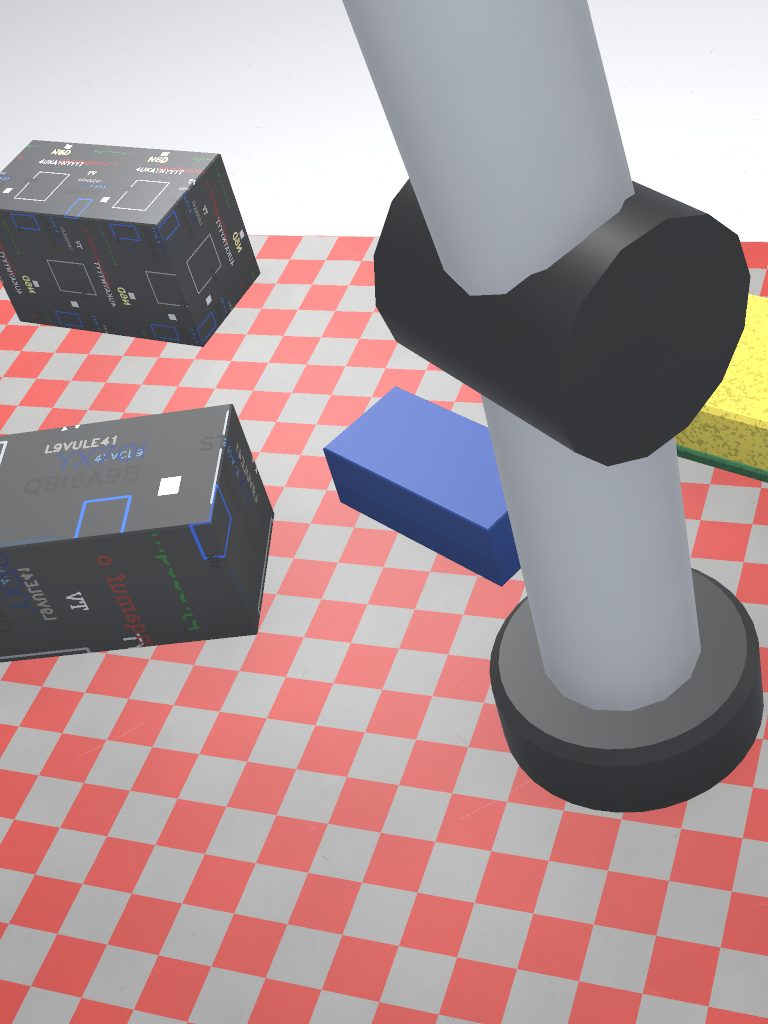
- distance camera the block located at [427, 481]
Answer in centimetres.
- roughly 63.5 centimetres
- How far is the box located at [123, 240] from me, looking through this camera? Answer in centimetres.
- roughly 75.8 centimetres
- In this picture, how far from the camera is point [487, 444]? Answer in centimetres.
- roughly 64.3 centimetres
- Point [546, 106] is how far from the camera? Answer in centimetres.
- roughly 36.8 centimetres
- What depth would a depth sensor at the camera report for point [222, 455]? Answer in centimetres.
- roughly 62.3 centimetres
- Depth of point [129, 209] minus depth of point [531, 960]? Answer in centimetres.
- roughly 24.5 centimetres
